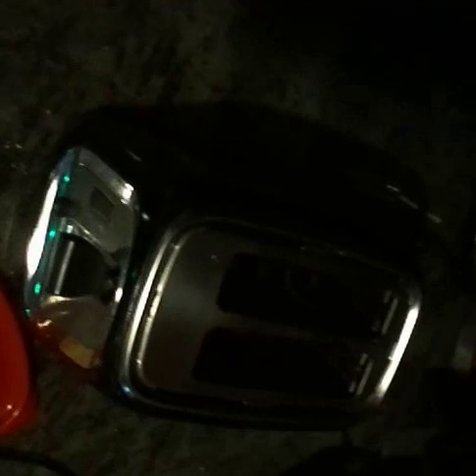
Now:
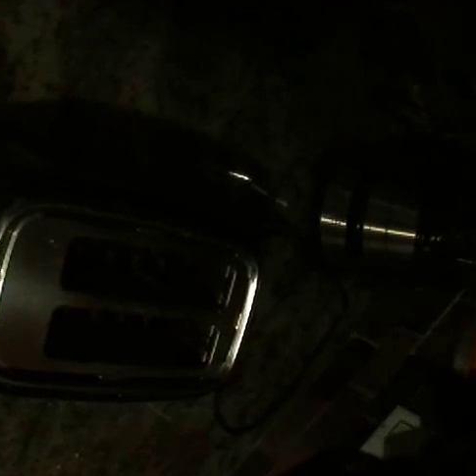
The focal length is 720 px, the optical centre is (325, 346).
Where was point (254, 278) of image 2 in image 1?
[415, 306]
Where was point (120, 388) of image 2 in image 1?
[264, 417]
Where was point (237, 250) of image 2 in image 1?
[400, 276]
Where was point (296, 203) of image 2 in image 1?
[451, 220]
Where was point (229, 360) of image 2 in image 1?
[378, 393]
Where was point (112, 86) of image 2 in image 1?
[276, 90]
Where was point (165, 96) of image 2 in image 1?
[329, 102]
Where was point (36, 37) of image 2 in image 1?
[207, 36]
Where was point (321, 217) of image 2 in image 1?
out of view
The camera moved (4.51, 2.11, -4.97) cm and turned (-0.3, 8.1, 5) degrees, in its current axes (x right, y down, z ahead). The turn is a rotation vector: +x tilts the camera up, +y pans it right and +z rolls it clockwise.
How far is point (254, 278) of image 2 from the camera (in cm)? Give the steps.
Same point in image 1: (415, 306)
Lens distortion: small
Without the rotation = (415, 306) rotated by (0.3, -8.1, -5) degrees = (309, 299)
Shift in x = 309 - 254 = 55 px
Pixels from centre = 309 - 325 = -16 px
Depth = (focal length * move right - pixels from centre * move ahead) / shift = (720 * 4.51 - (-16) * (-4.97)) / 55 = (3247.2 - 79.52) / 55 = 3167.68 / 55 = 57.6 cm
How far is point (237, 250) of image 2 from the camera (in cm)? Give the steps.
Same point in image 1: (400, 276)
Lens distortion: small
Without the rotation = (400, 276) rotated by (0.3, -8.1, -5) degrees = (292, 271)
Shift in x = 292 - 237 = 55 px
Pixels from centre = 292 - 325 = -33 px
Depth = (focal length * move right - pixels from centre * move ahead) / shift = (720 * 4.51 - (-33) * (-4.97)) / 55 = (3247.2 - 164.01) / 55 = 3083.19 / 55 = 56.1 cm
